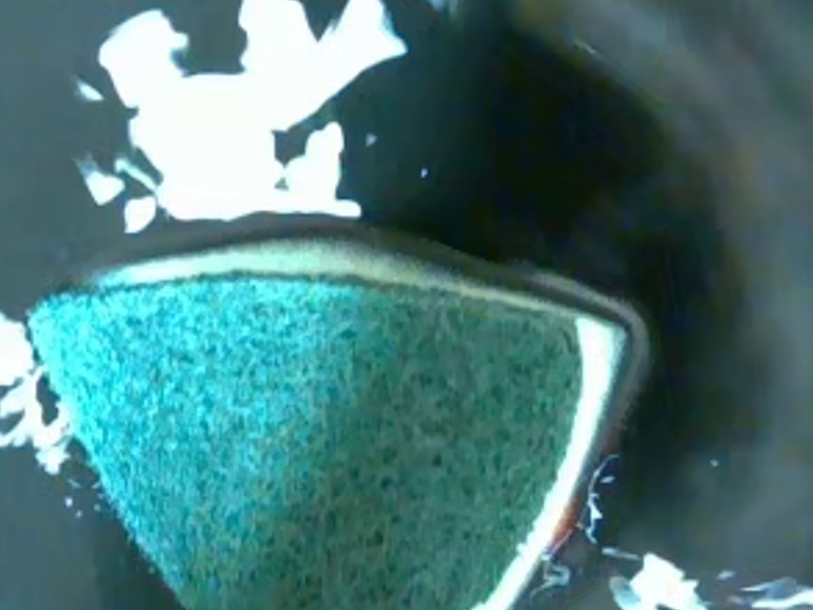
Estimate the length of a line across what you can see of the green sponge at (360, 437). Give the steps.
Real span ≈ 4.2 cm
Opposite edges: (154, 563), (572, 310)
Span in pixels = √((572 - 154)² + (563 - 310)²) = 489 px
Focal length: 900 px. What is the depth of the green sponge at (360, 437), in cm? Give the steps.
Depth = focal length · real span / span in pixels = 900 · 4.2 / 489 = 7.7 cm
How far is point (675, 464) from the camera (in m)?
0.09
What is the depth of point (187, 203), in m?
0.09
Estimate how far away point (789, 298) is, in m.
0.08
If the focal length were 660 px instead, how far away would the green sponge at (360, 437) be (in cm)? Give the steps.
Depth = focal length · real span / span in pixels = 660 · 4.2 / 489 = 5.7 cm
